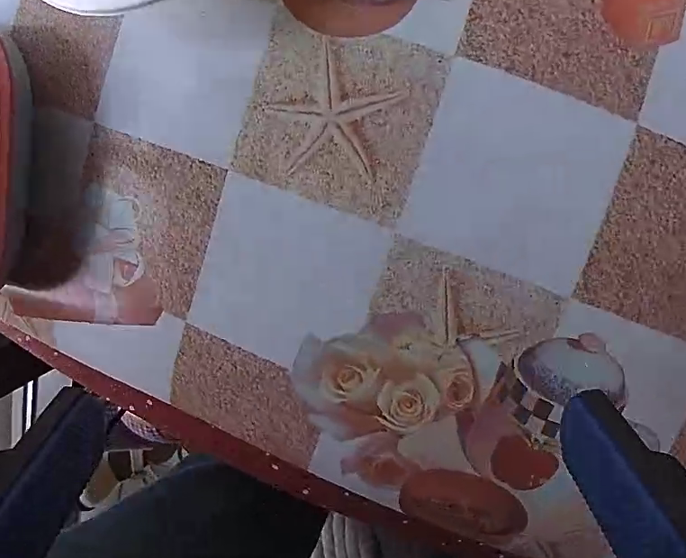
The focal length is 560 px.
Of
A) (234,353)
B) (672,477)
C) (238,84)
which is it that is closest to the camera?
(672,477)

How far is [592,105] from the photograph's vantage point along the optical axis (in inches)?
6.83

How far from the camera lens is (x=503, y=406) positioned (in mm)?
206

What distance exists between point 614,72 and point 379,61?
8.5cm

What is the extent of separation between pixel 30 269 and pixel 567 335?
0.808 feet

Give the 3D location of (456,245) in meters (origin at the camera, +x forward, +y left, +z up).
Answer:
(0.197, -0.041, 0.012)

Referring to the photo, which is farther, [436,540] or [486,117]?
[436,540]

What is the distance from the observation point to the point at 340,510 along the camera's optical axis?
236 millimetres

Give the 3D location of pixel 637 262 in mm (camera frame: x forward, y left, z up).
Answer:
(182, -107, 4)

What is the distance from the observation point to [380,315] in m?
0.21

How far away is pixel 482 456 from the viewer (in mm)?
213

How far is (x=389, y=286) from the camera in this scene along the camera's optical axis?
20.6 centimetres

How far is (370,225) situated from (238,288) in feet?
0.20

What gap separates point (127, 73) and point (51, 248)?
9.2cm

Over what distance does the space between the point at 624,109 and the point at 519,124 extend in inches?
1.55

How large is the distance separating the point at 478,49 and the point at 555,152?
45 mm

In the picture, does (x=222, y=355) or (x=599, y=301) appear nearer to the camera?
(x=599, y=301)

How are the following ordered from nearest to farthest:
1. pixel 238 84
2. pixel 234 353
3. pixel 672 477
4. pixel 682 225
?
pixel 672 477, pixel 682 225, pixel 238 84, pixel 234 353

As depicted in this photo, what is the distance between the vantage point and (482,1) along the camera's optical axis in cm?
17.4

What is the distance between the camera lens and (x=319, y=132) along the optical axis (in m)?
0.20

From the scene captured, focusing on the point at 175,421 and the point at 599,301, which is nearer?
the point at 599,301

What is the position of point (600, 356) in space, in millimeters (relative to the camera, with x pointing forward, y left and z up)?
(192, -96, -30)

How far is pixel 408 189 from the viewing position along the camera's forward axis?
0.20 metres
